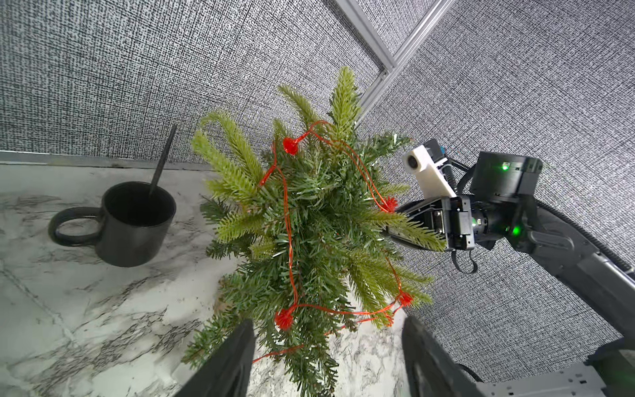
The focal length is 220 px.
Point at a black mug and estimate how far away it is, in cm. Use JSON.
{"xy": [135, 215], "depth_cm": 34.7}
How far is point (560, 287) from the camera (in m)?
0.578
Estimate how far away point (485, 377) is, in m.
0.686
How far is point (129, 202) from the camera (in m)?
0.329
